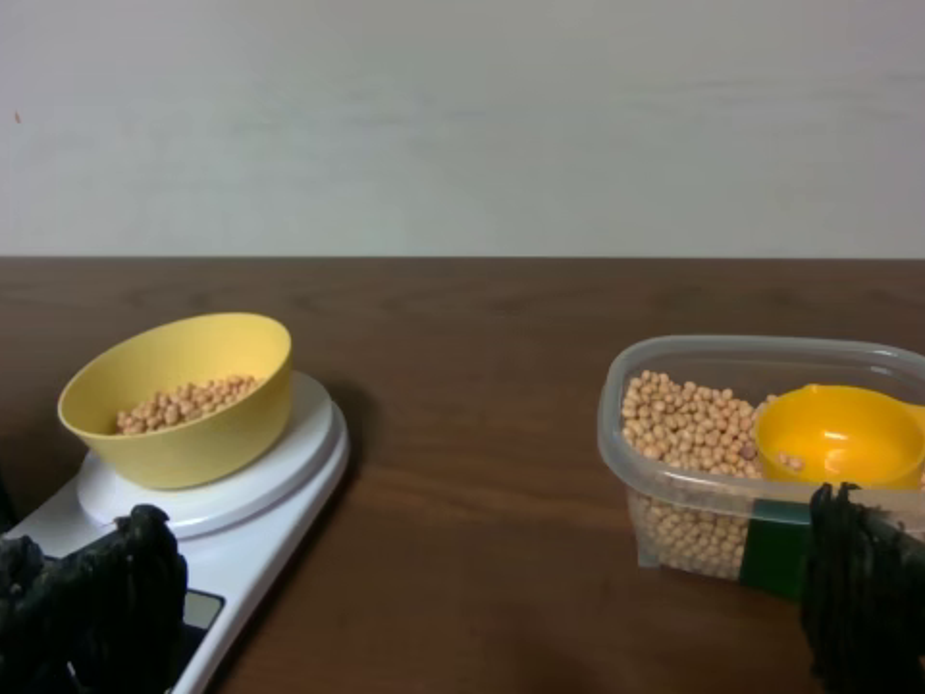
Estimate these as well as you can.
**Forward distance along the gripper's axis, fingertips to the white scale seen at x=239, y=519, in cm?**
17 cm

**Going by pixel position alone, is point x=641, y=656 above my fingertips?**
no

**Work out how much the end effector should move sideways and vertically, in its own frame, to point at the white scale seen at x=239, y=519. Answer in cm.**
left: 12 cm; down: 14 cm

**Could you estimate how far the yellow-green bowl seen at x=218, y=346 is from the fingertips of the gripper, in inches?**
13 in

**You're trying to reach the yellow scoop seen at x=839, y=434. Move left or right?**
right

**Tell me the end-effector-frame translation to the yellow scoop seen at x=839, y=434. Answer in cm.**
right: 17 cm; down: 9 cm; forward: 18 cm

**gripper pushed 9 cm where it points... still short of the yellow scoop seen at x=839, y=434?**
yes

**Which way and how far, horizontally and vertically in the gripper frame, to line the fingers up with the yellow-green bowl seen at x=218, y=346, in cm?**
left: 16 cm; down: 9 cm

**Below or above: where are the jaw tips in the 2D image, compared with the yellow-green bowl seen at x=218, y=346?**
below

